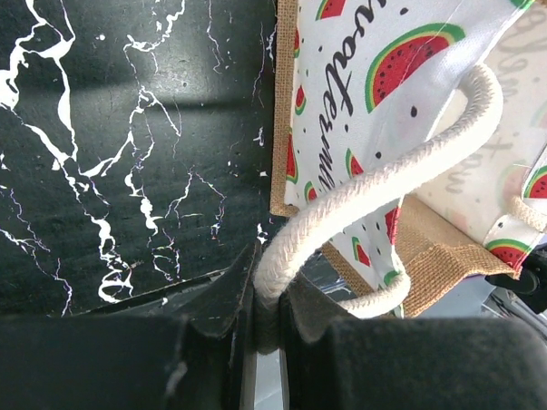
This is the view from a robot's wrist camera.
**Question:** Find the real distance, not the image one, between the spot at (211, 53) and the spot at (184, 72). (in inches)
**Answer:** about 0.8 in

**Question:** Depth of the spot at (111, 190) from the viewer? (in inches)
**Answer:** about 9.6 in

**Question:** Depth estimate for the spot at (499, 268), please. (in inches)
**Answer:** about 9.5 in

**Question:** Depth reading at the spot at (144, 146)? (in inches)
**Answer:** about 9.4 in

